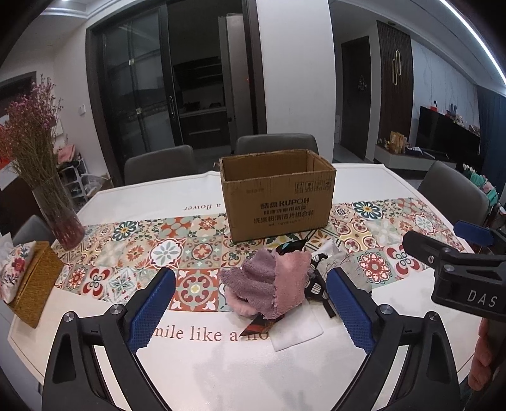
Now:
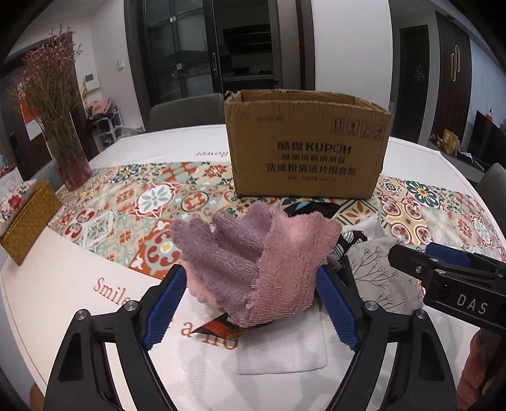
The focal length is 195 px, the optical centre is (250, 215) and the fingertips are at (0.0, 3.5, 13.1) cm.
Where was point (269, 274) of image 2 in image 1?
[281, 287]
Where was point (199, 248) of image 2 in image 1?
[241, 283]
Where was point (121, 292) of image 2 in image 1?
[172, 328]
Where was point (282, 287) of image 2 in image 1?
[288, 292]
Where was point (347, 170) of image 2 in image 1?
[307, 212]
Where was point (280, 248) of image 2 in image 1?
[283, 273]
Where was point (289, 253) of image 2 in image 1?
[288, 274]
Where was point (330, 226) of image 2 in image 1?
[305, 256]
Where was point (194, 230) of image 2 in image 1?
[236, 274]
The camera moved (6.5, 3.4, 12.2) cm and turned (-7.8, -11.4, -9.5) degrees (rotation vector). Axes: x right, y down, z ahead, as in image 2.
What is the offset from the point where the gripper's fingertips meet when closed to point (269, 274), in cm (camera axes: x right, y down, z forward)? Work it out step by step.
Match in image 1: (281, 287)
Lens distortion: small
Without the rotation = (281, 287) rotated by (7.8, 11.4, 9.5) degrees = (310, 268)
Shift in x = 310 - 269 = 41 px
Pixels from centre = 310 - 250 = 60 px
Depth = (focal length * move right - pixels from centre * move ahead) / shift = (195 * 6.5 - 60 * 12.2) / 41 = (1267.5 - 732) / 41 = 535.5 / 41 = 13.1 cm
Right of the camera: about 1.3 cm
Down from the camera: about 4.2 cm
Offset = (right, down, depth) - fingertips = (1.3, 4.2, 13.1) - (0.0, 3.5, 13.1) = (1.3, 0.7, 0.0) cm
Would the fingertips close on that exact spot? yes
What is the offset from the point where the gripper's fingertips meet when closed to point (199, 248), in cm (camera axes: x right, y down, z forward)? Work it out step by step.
Match in image 1: (241, 283)
Lens distortion: small
Without the rotation = (241, 283) rotated by (7.8, 11.4, 9.5) degrees = (271, 256)
Shift in x = 271 - 199 = 72 px
Pixels from centre = 271 - 250 = 21 px
Depth = (focal length * move right - pixels from centre * move ahead) / shift = (195 * 6.5 - 21 * 12.2) / 72 = (1267.5 - 256.2) / 72 = 1011.3 / 72 = 14.0 cm
Right of the camera: about -3.8 cm
Down from the camera: about 2.5 cm
Offset = (right, down, depth) - fingertips = (-3.8, 2.5, 14.0) - (0.0, 3.5, 13.1) = (-3.8, -1.0, 0.9) cm
Would the fingertips close on that exact spot? maybe
